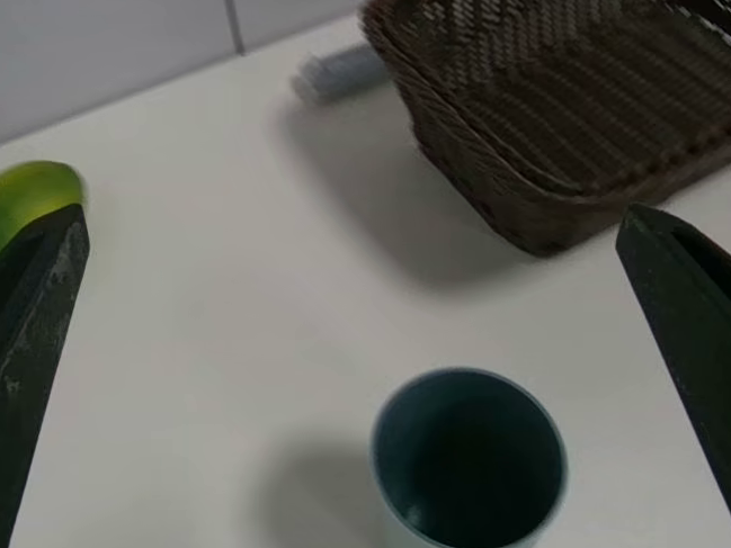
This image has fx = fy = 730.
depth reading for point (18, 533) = 14.5 inches
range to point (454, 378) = 11.7 inches
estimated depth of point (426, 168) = 19.5 inches
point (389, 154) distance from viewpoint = 19.8 inches
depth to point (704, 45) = 21.1 inches
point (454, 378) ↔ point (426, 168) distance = 8.9 inches
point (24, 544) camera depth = 14.4 inches
